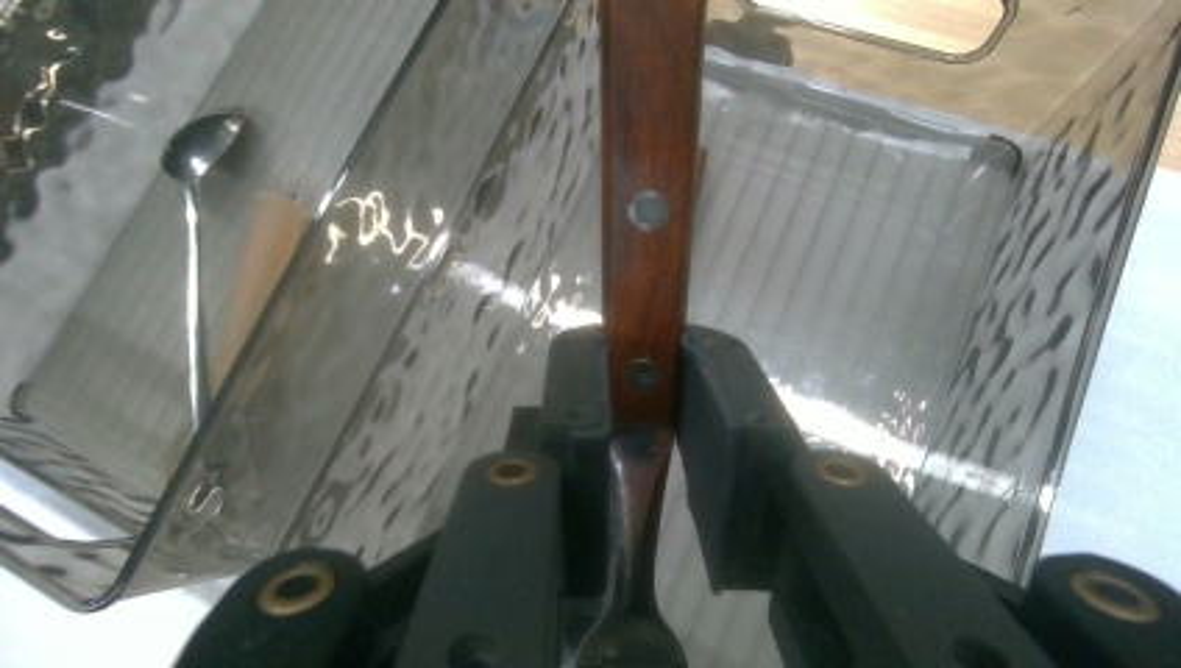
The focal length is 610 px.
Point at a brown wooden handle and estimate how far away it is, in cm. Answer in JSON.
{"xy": [658, 257], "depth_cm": 8.0}
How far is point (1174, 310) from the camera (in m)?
0.203
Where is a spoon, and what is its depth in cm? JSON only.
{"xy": [201, 140], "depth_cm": 26.1}
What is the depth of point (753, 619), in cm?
19.4
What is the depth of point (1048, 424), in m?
0.137
